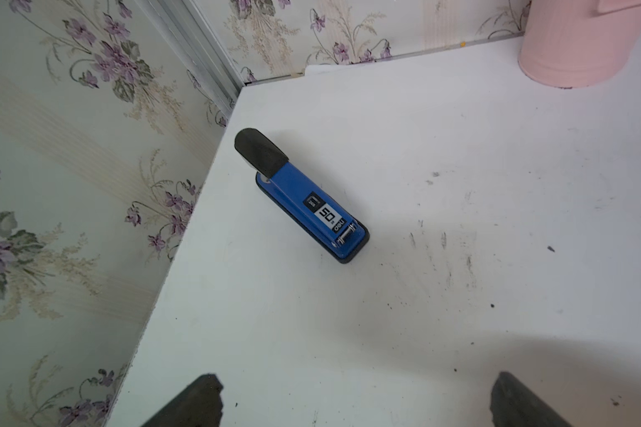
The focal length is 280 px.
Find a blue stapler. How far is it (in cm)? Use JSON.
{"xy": [303, 199], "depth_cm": 23.1}
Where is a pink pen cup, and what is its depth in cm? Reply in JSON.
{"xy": [574, 35], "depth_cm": 22.7}
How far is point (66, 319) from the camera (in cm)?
25.7
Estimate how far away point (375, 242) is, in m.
0.25
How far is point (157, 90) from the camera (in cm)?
35.3
